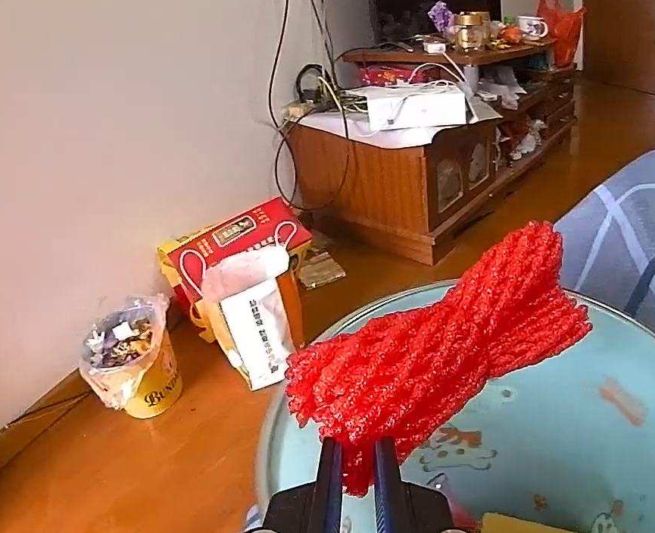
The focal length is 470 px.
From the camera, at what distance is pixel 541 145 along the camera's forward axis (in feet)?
5.797

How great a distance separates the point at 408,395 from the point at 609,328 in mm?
176

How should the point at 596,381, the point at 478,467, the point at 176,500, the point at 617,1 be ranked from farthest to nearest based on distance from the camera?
1. the point at 617,1
2. the point at 176,500
3. the point at 478,467
4. the point at 596,381

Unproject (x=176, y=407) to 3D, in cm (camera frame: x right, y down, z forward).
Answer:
(-36.0, 32.2, 102.9)

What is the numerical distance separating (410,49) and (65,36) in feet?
3.302

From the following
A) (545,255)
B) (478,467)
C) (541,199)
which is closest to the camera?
(545,255)

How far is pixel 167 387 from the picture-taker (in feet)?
3.303

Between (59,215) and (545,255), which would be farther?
(59,215)

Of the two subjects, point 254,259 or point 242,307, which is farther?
point 254,259

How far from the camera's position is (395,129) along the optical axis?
1.125m

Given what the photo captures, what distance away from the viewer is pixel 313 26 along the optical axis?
4.509 ft

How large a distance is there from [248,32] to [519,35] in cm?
94.7

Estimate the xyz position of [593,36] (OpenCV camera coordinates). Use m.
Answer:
(2.201, -2.081, 3.212)

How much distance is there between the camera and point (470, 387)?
5.12 inches

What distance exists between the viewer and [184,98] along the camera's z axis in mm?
1160

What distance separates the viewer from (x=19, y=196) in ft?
2.973

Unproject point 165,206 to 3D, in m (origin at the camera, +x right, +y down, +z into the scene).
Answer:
(-0.436, -0.170, 1.209)

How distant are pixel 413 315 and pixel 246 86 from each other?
1.297 meters

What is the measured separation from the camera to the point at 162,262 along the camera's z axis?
46.08 inches

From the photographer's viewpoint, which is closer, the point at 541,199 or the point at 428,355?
the point at 428,355

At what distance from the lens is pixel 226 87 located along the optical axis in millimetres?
1239

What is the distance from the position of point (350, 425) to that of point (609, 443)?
0.225 metres

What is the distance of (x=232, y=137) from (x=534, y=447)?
1200mm
